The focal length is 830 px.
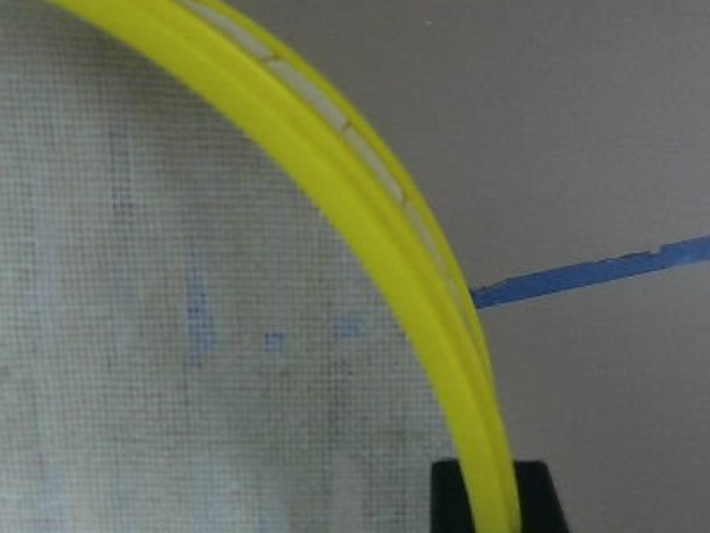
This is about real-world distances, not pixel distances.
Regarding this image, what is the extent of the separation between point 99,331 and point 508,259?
0.20m

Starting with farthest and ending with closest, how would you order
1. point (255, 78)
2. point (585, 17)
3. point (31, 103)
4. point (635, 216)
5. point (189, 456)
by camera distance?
point (635, 216), point (585, 17), point (189, 456), point (31, 103), point (255, 78)

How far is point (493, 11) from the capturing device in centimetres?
30.4

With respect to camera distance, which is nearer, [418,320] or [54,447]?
[418,320]

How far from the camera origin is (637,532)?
359mm

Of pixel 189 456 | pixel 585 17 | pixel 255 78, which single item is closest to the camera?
pixel 255 78

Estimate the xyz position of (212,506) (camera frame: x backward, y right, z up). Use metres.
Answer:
(-0.172, -0.028, -0.048)

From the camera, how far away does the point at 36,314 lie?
0.538 ft

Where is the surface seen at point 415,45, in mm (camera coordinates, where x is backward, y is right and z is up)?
(-308, 23, 83)

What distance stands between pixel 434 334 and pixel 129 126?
69mm

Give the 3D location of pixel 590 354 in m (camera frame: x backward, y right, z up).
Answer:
(-0.339, 0.097, -0.036)

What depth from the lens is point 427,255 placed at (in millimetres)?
118

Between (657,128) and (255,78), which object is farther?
(657,128)

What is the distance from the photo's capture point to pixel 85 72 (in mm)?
145

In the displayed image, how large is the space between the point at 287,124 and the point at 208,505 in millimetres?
92

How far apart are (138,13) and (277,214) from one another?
4.9cm

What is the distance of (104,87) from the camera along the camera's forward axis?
146 mm

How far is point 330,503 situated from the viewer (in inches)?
6.61

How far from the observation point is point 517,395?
0.34 metres

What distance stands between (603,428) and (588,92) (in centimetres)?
14.1

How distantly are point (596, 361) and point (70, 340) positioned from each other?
23.4 cm

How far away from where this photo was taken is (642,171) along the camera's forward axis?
0.32 meters

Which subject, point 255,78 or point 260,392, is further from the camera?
point 260,392
